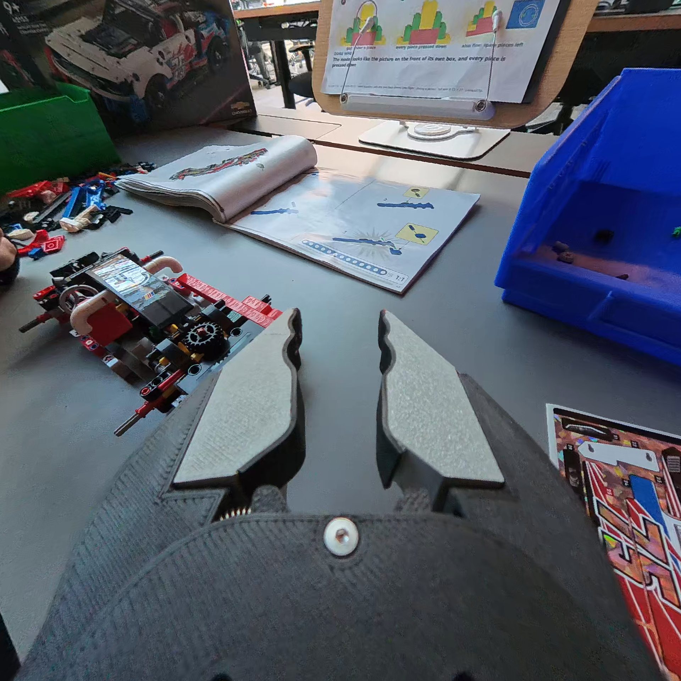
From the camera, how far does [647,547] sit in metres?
0.132

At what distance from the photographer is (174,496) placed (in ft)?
0.194

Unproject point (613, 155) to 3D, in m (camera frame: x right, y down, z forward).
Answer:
(0.310, -0.210, 0.324)

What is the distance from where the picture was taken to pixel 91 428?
19.6cm

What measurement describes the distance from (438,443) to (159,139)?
83.2 cm

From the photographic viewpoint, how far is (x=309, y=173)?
0.430m

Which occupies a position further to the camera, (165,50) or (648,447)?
(165,50)

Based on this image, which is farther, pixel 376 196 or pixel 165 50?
pixel 165 50

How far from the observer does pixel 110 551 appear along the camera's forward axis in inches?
2.01

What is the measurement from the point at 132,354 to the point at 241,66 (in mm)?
722

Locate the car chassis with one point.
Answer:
[147, 324]

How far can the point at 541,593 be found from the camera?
0.044 metres

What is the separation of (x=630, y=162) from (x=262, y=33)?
2.334 metres

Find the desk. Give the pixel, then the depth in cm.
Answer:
(368, 331), 23.1 cm

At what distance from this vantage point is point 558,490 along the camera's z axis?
0.201ft

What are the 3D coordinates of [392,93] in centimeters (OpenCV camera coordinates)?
(7.1, -33.9, 39.1)

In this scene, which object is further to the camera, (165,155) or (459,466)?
(165,155)

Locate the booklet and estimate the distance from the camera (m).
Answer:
[331,214], 0.348 m

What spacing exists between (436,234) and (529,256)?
129 millimetres

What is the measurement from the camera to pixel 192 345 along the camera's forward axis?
0.533 ft
